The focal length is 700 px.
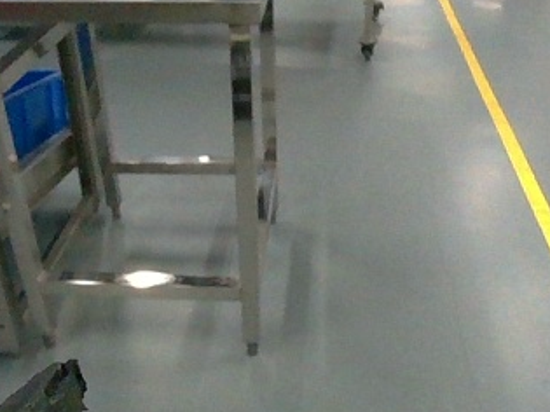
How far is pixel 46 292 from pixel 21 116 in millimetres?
540

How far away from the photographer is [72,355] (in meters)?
1.575

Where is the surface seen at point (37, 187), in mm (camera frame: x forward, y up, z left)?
(1788, 45, 599)

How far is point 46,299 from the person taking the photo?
1.548m

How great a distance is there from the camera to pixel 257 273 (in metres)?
1.453

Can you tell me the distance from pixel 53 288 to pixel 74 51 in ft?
2.144

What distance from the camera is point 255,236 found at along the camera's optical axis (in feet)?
4.600

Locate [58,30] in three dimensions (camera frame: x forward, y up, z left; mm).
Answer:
(1620, 399, 493)

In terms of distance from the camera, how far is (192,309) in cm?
171.4

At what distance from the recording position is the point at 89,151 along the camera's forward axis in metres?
1.982

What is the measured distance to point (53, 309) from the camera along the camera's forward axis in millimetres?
1699

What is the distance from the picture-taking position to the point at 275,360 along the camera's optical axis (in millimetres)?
1548

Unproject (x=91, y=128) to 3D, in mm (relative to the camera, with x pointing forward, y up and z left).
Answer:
(1945, 212, 503)

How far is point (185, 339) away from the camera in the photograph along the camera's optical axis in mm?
1613
